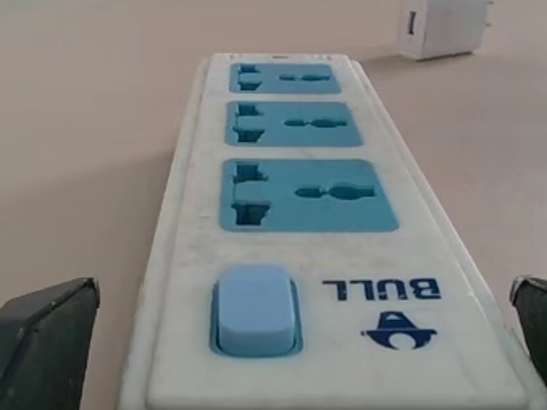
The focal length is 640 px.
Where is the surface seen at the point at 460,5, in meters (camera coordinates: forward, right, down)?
(0.345, 0.098, -0.104)

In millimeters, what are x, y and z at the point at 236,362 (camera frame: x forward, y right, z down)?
(85, -5, 21)

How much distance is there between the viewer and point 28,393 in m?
0.075

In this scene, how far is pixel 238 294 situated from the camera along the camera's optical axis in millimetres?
93

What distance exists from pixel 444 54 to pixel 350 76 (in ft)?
0.559

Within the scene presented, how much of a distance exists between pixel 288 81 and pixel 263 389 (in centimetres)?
13.5

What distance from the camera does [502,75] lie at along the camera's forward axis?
33.1 centimetres

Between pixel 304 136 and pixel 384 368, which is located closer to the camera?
pixel 384 368

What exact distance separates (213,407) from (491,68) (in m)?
0.307

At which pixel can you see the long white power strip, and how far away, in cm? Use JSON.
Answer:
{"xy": [329, 331], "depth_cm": 9.1}

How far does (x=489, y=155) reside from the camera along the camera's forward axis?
0.780ft

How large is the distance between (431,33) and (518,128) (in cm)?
10.1

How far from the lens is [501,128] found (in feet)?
0.863

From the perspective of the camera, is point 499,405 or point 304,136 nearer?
point 499,405

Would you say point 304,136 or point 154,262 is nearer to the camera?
point 154,262

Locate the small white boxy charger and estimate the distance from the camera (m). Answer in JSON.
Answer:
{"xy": [446, 16], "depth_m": 0.344}

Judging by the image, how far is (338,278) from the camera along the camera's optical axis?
0.103 meters

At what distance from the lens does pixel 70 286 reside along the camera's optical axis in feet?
0.341

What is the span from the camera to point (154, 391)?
0.078m
